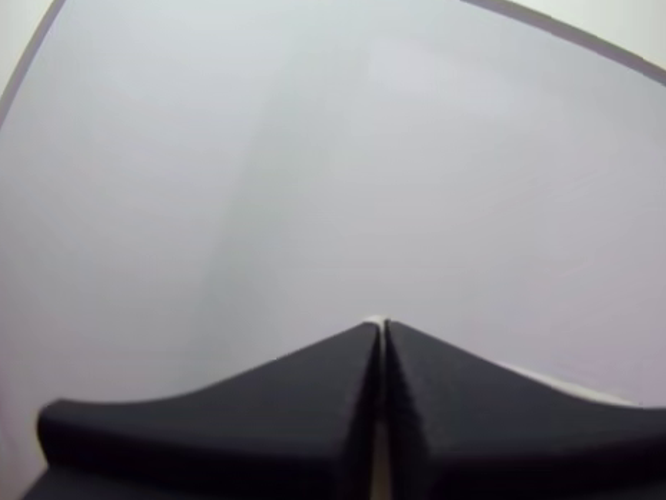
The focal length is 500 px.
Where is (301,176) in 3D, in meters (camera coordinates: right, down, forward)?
(-0.048, -0.110, 0.744)

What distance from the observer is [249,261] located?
728 mm

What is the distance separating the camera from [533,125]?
0.755 meters

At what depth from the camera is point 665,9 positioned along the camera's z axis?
2.603 ft

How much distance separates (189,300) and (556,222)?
0.585 meters

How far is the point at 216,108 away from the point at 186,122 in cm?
5.4

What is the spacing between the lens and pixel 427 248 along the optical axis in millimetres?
733

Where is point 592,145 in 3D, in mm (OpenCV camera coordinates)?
(444, -175, 752)

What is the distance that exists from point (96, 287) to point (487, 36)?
30.50 inches

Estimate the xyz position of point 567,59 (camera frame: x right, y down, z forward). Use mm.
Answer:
(421, -340, 771)

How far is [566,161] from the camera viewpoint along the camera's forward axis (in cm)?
74.9

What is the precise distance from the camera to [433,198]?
0.742 metres

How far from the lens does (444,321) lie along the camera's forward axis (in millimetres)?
721

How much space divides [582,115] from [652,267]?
297mm

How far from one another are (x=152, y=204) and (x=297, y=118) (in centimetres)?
26.4

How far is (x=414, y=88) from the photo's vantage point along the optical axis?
2.500 feet

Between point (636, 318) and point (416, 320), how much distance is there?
387 mm

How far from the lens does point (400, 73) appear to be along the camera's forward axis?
0.765 m
